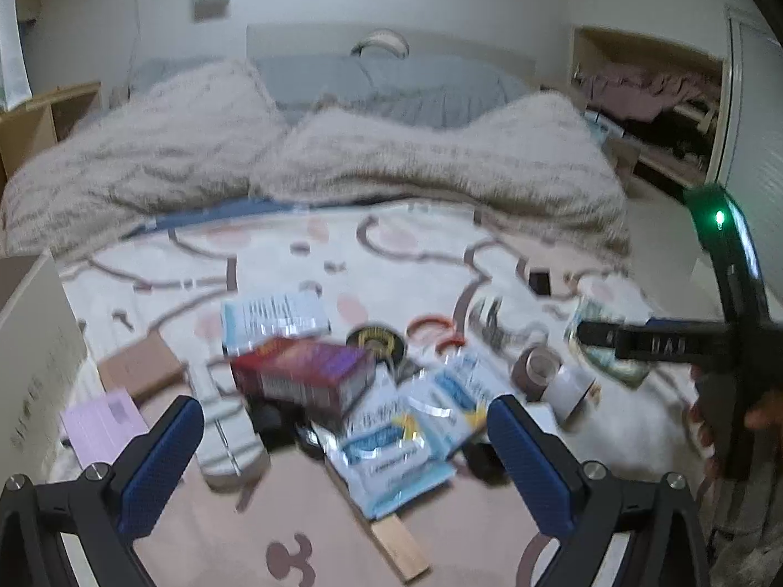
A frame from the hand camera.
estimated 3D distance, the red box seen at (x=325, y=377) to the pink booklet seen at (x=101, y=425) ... 17.5 cm
